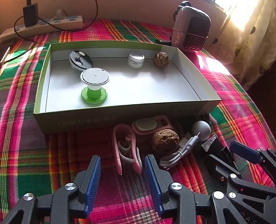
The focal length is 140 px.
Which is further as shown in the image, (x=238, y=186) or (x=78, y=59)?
(x=78, y=59)

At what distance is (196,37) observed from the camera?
1.054 feet

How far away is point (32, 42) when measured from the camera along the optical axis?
0.248 metres

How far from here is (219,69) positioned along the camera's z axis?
0.378m

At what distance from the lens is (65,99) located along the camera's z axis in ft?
0.530

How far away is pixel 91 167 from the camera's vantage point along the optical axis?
0.302 ft

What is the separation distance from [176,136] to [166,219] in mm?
84

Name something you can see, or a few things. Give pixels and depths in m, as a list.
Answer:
- pink clip (126, 150): 0.132 m

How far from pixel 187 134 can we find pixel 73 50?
0.214 meters

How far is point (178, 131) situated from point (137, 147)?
67 millimetres

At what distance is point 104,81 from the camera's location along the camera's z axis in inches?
5.95

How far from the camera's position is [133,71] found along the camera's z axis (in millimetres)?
232

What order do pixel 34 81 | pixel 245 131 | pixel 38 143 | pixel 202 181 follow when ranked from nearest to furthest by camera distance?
pixel 38 143, pixel 202 181, pixel 34 81, pixel 245 131

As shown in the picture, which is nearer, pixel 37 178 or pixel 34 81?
pixel 37 178

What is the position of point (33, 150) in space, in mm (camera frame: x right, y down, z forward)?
(-105, 38, 113)

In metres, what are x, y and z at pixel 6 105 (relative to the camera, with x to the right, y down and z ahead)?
(-0.175, -0.013, 0.132)

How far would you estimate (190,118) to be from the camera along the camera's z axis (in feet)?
0.650

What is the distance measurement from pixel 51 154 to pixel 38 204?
0.236 feet
